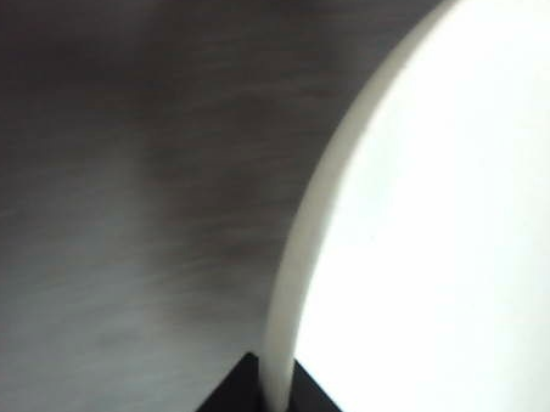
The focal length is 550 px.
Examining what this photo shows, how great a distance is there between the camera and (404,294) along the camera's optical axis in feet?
0.53

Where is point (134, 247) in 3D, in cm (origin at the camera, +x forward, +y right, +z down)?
(20.0, -5.1, 1.5)

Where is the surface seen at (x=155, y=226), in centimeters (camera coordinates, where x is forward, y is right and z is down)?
(20.4, -4.4, 0.8)

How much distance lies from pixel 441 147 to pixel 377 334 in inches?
2.22

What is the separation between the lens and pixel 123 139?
195 millimetres

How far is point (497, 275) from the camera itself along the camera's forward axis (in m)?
0.19

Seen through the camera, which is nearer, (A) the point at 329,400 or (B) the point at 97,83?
(A) the point at 329,400

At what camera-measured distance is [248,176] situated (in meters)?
0.23

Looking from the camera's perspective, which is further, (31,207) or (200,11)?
(200,11)

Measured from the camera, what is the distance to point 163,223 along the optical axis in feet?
0.68

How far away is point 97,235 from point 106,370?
5.0 cm

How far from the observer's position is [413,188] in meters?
0.16

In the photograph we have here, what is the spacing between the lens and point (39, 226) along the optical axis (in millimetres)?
181

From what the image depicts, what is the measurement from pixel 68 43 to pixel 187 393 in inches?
5.36

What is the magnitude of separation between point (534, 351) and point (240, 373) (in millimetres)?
148

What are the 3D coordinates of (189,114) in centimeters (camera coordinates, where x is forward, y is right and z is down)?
(20.9, -3.2, -3.4)

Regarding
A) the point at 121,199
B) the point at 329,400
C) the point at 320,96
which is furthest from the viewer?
the point at 320,96

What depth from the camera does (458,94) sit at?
0.505ft

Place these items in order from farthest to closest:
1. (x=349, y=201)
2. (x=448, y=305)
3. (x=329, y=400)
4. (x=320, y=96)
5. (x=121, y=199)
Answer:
(x=320, y=96), (x=121, y=199), (x=448, y=305), (x=349, y=201), (x=329, y=400)

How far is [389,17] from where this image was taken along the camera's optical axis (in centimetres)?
26.3

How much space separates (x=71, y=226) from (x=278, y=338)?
0.373 ft

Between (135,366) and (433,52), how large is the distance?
0.15 metres

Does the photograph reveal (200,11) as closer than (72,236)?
No
